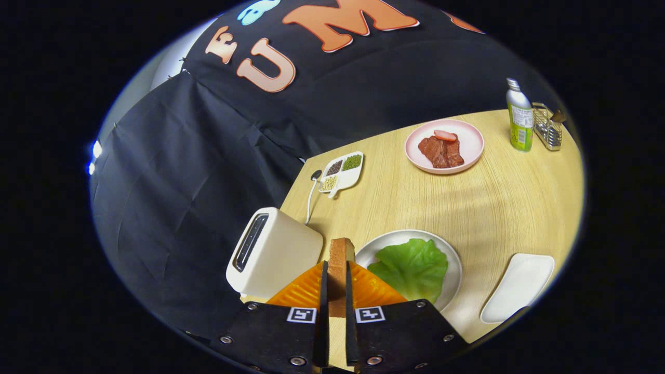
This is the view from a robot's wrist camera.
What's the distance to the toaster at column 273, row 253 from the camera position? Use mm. Approximately 272 millimeters.
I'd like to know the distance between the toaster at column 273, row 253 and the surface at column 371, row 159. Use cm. roughly 39.8 centimeters
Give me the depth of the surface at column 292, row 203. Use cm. Somewhere near 60.4 centimeters.
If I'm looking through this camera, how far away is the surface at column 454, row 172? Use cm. I'd say 28.7 centimeters.
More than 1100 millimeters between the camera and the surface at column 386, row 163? No.
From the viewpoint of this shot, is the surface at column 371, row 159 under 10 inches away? No.
